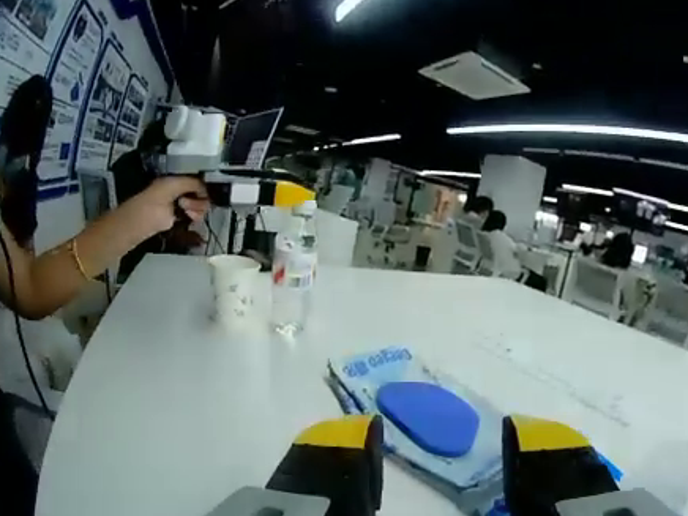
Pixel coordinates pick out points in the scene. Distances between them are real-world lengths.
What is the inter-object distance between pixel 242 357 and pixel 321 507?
1.075ft

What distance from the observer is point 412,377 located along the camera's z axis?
0.340 m

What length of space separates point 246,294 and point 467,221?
347.8cm

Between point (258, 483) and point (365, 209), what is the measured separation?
5185 mm

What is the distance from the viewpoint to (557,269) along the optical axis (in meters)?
3.251

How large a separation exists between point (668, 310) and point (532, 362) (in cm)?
286.9

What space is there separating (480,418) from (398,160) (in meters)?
5.888

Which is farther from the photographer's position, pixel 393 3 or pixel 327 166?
pixel 327 166

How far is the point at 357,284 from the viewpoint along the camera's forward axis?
0.744m

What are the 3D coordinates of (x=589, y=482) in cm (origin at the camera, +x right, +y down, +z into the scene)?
(5.3, 5.4, 5.0)

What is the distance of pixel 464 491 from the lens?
19.5 centimetres

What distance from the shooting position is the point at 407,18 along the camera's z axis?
2.955 metres

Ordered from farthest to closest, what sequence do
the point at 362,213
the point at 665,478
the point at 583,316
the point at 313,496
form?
the point at 362,213 > the point at 583,316 > the point at 665,478 > the point at 313,496

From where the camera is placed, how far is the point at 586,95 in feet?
10.104

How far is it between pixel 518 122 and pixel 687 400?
4991mm

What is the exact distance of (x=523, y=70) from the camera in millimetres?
3199

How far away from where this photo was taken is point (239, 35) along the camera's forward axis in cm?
93.9

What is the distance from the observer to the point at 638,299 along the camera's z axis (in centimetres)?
210.7

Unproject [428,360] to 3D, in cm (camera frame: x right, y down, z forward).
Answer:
(10.9, 13.8, 42.3)

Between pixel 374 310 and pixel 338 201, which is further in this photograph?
pixel 338 201

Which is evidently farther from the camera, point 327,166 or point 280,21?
point 327,166

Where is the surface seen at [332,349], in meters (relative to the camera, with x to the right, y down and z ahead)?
(-0.018, 0.116, 0.421)

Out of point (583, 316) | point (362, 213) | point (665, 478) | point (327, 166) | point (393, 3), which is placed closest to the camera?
point (665, 478)
